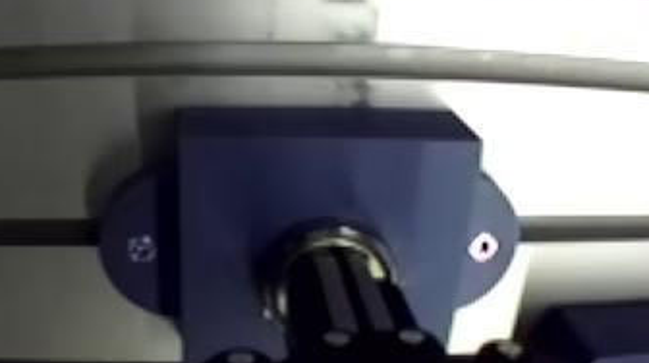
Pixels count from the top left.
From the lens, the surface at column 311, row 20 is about 18.8 centimetres away.
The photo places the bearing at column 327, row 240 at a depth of 18.0 centimetres.
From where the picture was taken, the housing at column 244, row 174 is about 17.4 centimetres away.
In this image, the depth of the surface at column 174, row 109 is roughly 19.1 centimetres.
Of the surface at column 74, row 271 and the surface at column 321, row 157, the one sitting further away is the surface at column 74, row 271.
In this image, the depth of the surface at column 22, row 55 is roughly 18.4 centimetres.
